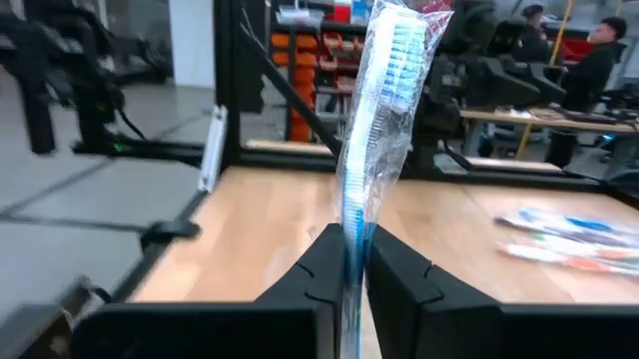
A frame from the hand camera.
(1) Between the spot at [334, 112] and the spot at [195, 128], which is at greater depth?
Solution: The spot at [195, 128].
(2) Between the spot at [195, 128] and the spot at [449, 57], how far is it in m? Round it.
Solution: 3.5 m.
(3) The spot at [131, 179] — depth in m? Round it.
Solution: 2.4 m.
(4) Say how much deeper the spot at [24, 196] sits than the spot at [447, 77]. Report lengths in m. Round it.
Solution: 1.6 m.
(5) What's the depth to the spot at [461, 31] in m? Round it.
Solution: 0.4 m.
